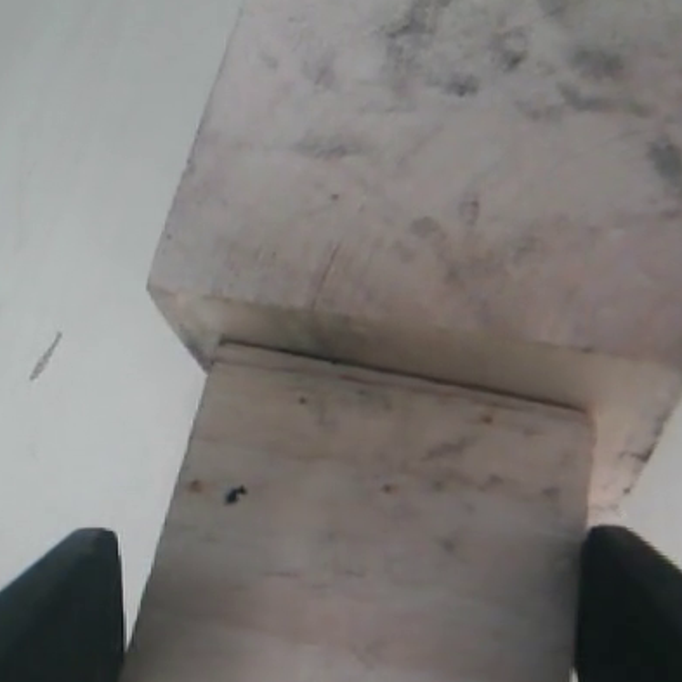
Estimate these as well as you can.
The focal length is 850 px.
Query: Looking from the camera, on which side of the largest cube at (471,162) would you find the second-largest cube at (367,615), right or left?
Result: left
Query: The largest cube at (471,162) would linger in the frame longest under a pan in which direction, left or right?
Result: right
